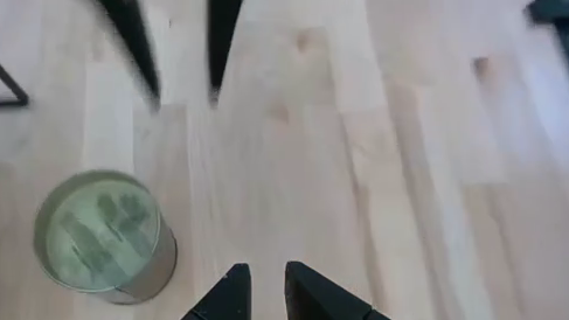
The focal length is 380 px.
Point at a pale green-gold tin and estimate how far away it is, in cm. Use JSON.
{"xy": [105, 245], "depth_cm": 23.4}
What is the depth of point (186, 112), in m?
0.353
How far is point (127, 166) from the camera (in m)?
0.335
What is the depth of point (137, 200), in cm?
24.6
